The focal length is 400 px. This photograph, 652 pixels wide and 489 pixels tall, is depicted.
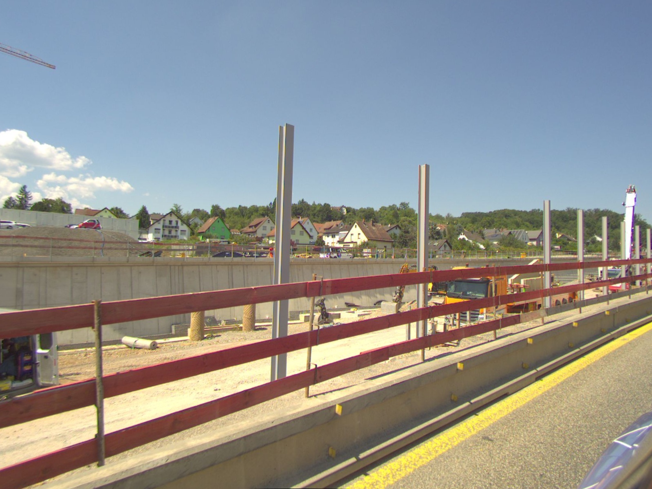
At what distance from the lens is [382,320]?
29208mm

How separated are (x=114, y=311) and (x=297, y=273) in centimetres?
1558

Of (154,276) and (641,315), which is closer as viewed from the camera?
(641,315)

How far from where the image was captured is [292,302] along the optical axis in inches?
1377

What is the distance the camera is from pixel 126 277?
1021 inches

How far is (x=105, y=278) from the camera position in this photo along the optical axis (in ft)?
81.8

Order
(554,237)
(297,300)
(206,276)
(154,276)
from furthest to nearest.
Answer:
(297,300)
(206,276)
(154,276)
(554,237)

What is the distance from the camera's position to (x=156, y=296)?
1074 inches

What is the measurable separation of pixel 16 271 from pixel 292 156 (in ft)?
71.5

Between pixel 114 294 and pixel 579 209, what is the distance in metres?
27.4

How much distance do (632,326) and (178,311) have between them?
26335 millimetres

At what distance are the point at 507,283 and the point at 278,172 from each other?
743 inches

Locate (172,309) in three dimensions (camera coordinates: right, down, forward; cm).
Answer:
(-1082, 437, 2798)

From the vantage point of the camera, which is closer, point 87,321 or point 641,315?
point 641,315

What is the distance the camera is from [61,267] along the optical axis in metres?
23.2

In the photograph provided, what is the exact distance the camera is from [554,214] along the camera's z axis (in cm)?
1843

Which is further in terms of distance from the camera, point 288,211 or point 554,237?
point 554,237

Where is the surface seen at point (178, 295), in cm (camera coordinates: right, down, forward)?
(-1062, 350, 2847)

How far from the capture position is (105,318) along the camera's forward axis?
24.4m

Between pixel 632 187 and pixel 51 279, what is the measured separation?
70.2m

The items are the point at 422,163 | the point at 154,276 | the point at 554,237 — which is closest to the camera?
the point at 422,163

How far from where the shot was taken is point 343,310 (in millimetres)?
36706

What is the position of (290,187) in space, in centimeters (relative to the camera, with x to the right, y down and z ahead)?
(-70, -108, 791)
